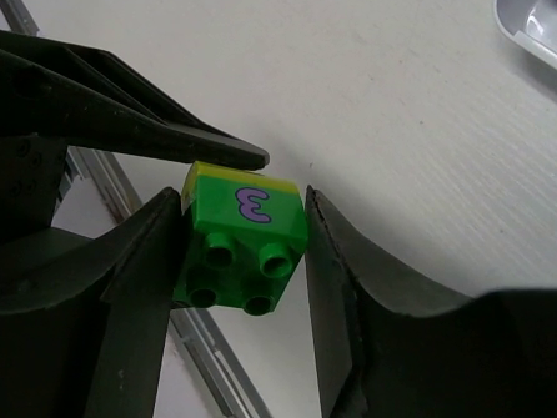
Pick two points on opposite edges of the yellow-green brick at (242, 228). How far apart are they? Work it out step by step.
Actual size ~ 3.9 cm
Opposite edges: (232, 306), (251, 172)
Size in the image = sqrt((251 - 232)**2 + (306 - 172)**2) = 135 px
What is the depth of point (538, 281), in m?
0.214
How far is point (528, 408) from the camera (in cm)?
3.0
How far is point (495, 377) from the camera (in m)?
0.034
